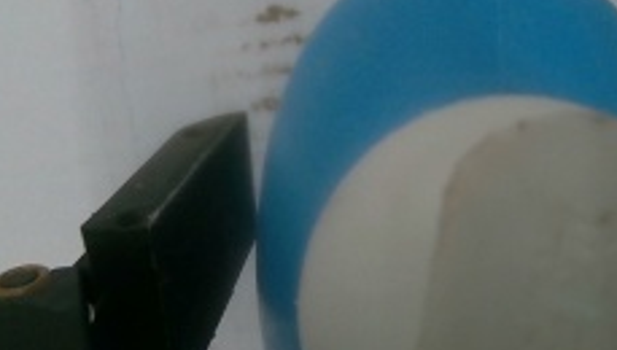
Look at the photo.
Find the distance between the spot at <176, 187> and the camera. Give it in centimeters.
Around 8.3 cm
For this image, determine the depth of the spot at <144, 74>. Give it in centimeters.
Around 23.8 cm
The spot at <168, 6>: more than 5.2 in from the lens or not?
Yes
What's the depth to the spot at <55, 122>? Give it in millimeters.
Around 246 mm
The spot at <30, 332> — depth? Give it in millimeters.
Around 67 mm
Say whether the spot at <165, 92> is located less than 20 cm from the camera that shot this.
No
